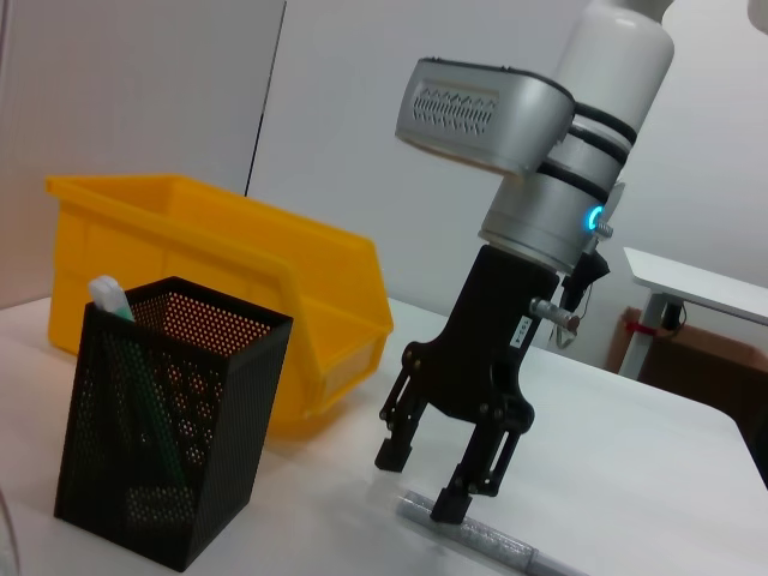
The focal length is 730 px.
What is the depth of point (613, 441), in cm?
61.8
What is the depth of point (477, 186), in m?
0.842
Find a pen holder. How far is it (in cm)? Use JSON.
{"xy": [174, 389], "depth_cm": 31.5}
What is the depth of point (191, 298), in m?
0.383
